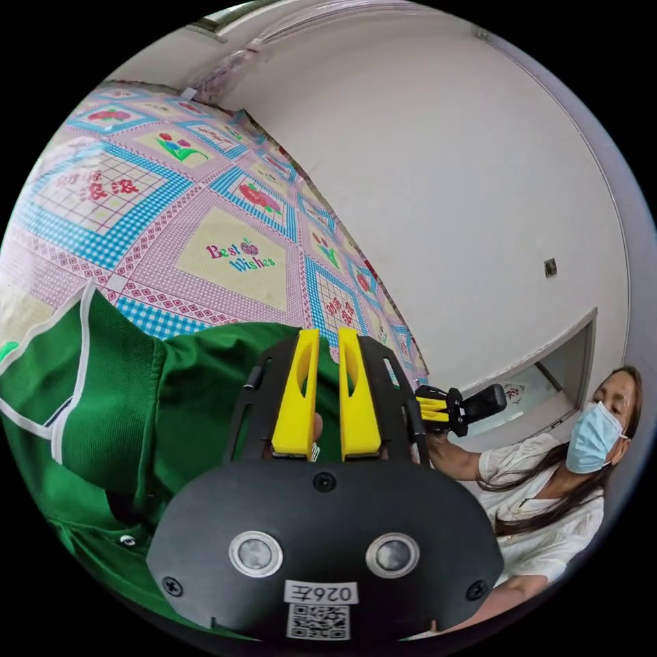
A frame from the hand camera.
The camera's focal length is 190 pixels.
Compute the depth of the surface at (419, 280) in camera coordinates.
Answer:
92.7 cm
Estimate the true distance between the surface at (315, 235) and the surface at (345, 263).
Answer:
18.9 cm
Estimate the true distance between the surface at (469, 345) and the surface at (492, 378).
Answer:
33.8 cm
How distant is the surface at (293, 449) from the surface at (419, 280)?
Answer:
103.7 cm
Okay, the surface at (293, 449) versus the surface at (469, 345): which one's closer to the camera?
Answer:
the surface at (293, 449)
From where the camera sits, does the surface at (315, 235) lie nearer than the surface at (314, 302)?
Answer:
no
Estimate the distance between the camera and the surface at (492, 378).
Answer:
99.8 cm
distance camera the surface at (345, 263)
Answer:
76.1 cm
